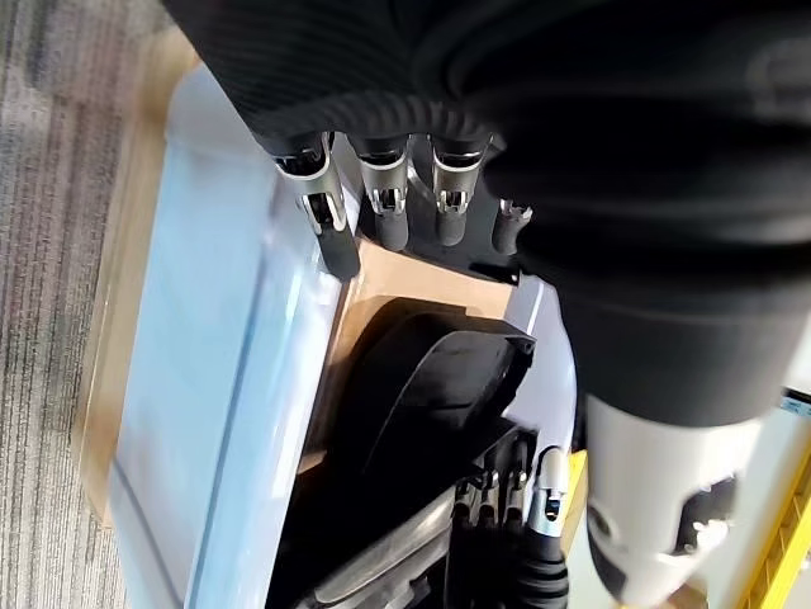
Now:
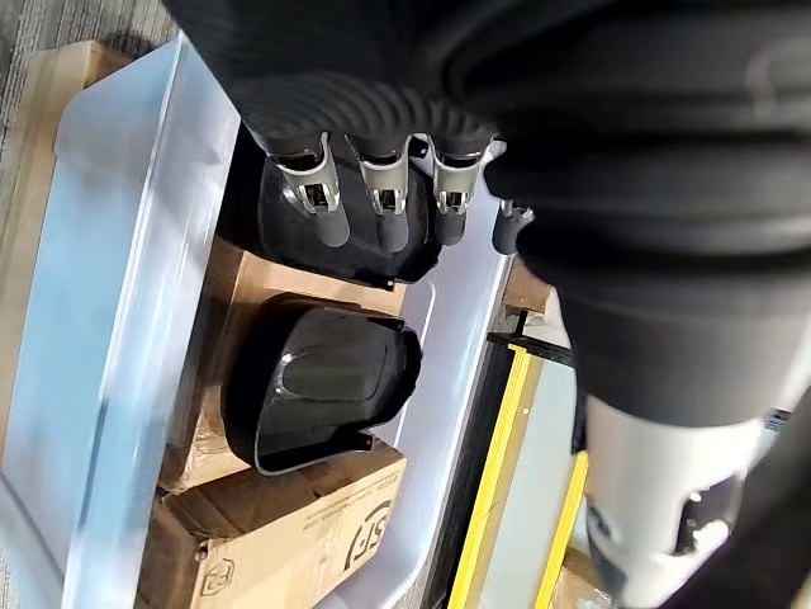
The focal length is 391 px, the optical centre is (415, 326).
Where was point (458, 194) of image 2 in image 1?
on the gripper
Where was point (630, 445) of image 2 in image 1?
on the gripper
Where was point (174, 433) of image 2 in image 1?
hidden
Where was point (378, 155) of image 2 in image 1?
on the gripper
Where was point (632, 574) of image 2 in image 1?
on the gripper
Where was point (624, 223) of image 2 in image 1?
on the gripper
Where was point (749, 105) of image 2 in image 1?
on the gripper
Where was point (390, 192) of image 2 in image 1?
on the gripper
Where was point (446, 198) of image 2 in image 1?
on the gripper
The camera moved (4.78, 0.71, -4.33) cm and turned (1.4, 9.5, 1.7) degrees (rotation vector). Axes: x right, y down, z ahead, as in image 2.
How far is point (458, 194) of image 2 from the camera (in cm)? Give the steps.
In image 1: it moves with the camera, so can't triangulate
Depth ≈ 15.3 cm
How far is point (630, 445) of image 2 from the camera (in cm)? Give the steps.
In image 1: it moves with the camera, so can't triangulate
Depth ≈ 6.3 cm
